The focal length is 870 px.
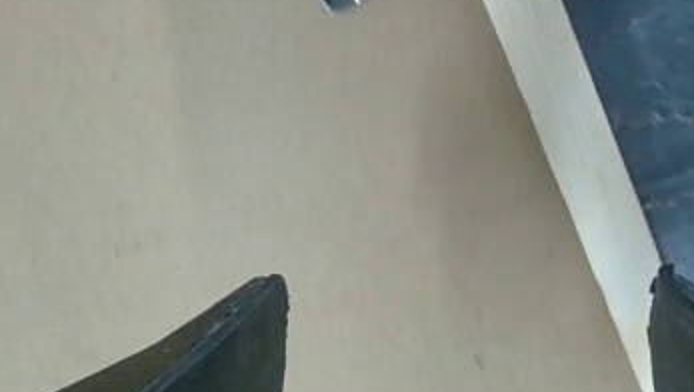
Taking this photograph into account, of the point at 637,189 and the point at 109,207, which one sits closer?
the point at 637,189

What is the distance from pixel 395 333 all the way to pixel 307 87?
0.064m

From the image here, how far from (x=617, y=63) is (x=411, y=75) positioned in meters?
0.047

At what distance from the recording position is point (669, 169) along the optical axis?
0.193 m

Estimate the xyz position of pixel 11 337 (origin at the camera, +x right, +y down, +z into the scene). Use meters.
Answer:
(-0.088, 0.037, 0.244)

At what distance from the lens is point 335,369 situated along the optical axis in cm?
22.3

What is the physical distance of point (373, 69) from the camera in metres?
0.199

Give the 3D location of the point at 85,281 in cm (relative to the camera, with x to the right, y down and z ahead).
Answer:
(-6.6, 2.2, 23.5)

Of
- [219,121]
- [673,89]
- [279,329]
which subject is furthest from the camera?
[219,121]

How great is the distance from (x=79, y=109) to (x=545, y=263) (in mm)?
119

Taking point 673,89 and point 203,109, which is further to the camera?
point 203,109

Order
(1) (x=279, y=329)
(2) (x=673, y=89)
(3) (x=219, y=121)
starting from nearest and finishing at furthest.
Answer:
(1) (x=279, y=329)
(2) (x=673, y=89)
(3) (x=219, y=121)

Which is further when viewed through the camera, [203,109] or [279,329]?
[203,109]

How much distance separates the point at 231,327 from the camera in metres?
0.118

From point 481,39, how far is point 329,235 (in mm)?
60

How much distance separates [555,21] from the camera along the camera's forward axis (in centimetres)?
17.9

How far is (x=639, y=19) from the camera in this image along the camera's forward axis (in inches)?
7.27

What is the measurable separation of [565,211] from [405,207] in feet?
0.125

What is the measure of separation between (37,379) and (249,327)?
0.472ft

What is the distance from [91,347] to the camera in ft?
0.788

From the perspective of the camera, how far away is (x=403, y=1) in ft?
0.634

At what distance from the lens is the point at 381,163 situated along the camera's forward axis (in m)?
0.205

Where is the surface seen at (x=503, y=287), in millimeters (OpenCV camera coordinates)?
(38, 22, 208)
